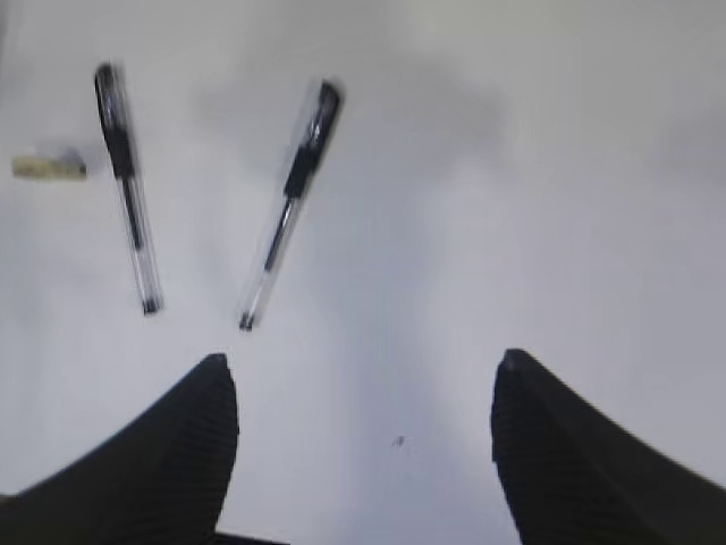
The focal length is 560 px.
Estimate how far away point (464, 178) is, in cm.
30.0
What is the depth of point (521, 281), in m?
0.298
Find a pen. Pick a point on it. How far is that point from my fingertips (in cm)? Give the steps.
Where the fingertips would meet: at (359, 367), depth ≈ 12.1 cm
Pen: at (309, 156), depth ≈ 30.3 cm
Ahead = object depth - fingertip depth = 30.3 - 12.1 = 18.2 cm
Right of the fingertips ≈ -2.9 cm
Down from the fingertips ≈ -7.7 cm
Total distance = sqrt(ahead^2 + right^2 + down^2) = sqrt(18.2^2 + (-2.9)^2 + (-7.7)^2) = 20.0 cm
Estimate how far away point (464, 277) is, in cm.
30.2
